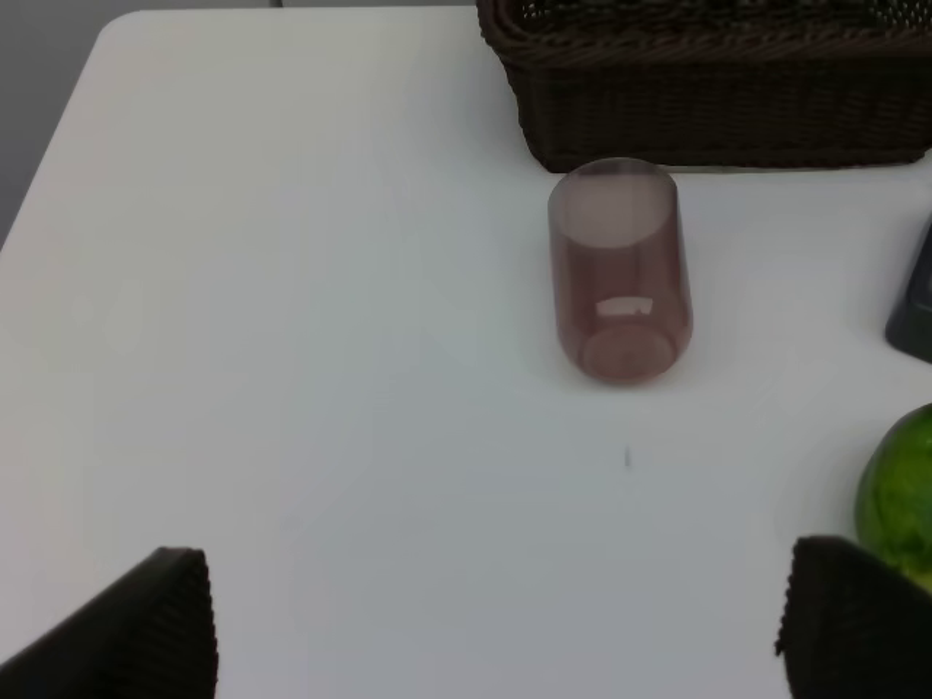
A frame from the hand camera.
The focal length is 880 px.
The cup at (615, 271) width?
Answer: 6.1 centimeters
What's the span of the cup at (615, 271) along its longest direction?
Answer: 11.2 centimeters
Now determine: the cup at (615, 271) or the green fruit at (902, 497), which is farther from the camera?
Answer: the cup
